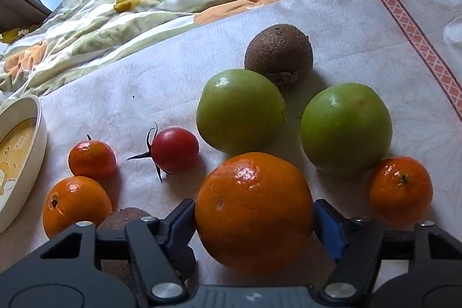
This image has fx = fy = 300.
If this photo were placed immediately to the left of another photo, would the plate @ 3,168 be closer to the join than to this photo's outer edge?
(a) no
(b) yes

a

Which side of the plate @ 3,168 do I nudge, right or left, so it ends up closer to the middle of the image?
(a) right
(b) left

b

